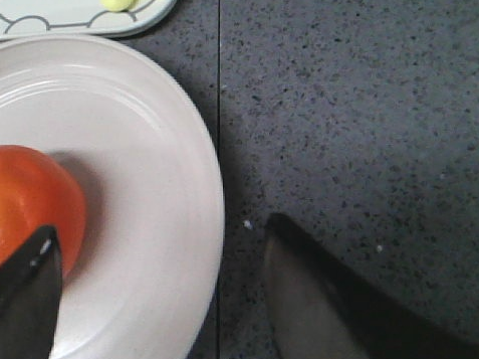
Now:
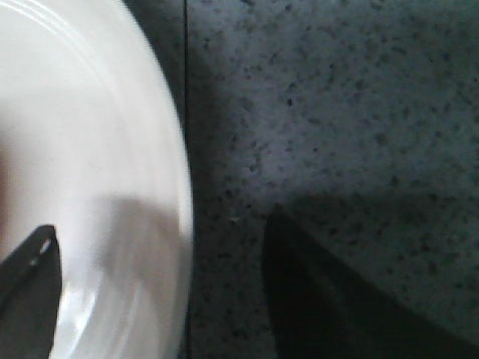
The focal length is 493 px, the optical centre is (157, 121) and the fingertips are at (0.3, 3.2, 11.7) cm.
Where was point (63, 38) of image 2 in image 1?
[145, 116]
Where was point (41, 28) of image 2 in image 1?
[131, 110]
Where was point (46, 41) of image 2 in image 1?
[133, 118]
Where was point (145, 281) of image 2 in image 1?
[194, 257]
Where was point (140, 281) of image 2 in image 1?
[190, 257]
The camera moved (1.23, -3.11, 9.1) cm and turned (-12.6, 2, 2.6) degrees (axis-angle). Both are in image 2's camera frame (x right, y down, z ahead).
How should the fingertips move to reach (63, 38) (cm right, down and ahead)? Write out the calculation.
In image 1: (145, 116)
Lens distortion: small
With the camera's turn undone = (145, 116) rotated by (12.6, -2, -2.6) degrees = (124, 6)
Parallax in x = 124 - 63 = 61 px
Pixels from centre = 124 - 157 = -33 px
Depth = (focal length · move right - pixels from centre · move ahead) / parallax = (493 · 1.23 - (-33) · 9.1) / 61 = (606.39 - (-300.3)) / 61 = 906.69 / 61 = 14.9 cm
Right of the camera = (x - centre x) · depth / focal length = (63 - 157) · 14.9 / 493 = -2.8 cm
Down from the camera = (y - centre y) · depth / focal length = (38 - 121) · 14.9 / 493 = -2.5 cm
Offset = (right, down, depth) - fingertips = (-2.8, -2.5, 14.9) - (0.3, 3.2, 11.7) = (-3.1, -5.7, 3.2) cm
If I closed now, would that point be between the fingertips? no
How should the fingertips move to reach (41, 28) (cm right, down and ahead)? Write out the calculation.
In image 1: (131, 110)
Lens distortion: small
With the camera's turn undone = (131, 110) rotated by (12.6, -2, -2.6) degrees = (110, 1)
Parallax in x = 110 - 41 = 69 px
Pixels from centre = 110 - 157 = -47 px
Depth = (focal length · move right - pixels from centre · move ahead) / parallax = (493 · 1.23 - (-47) · 9.1) / 69 = (606.39 - (-427.7)) / 69 = 1034.09 / 69 = 15.0 cm
Right of the camera = (x - centre x) · depth / focal length = (41 - 157) · 15.0 / 493 = -3.5 cm
Down from the camera = (y - centre y) · depth / focal length = (28 - 121) · 15.0 / 493 = -2.8 cm
Offset = (right, down, depth) - fingertips = (-3.5, -2.8, 15.0) - (0.3, 3.2, 11.7) = (-3.8, -6.0, 3.3) cm
If I closed now, would that point be between the fingertips? no
